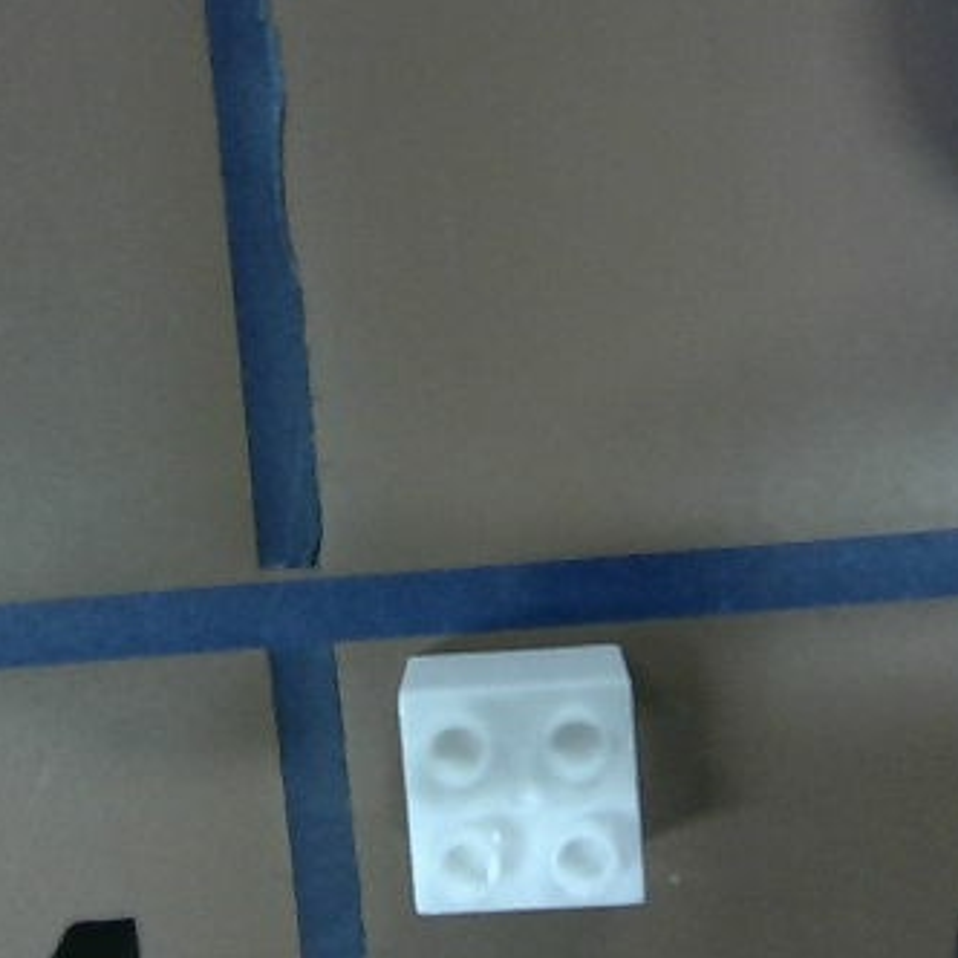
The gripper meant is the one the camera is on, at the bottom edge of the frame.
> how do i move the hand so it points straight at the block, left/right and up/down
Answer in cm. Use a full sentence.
The alignment correction needed for the block in the end effector's frame is 0.3 cm left and 1.6 cm up.
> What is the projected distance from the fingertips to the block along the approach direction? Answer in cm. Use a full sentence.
The remaining forward travel before the fingers are even with the block is 2.4 cm.
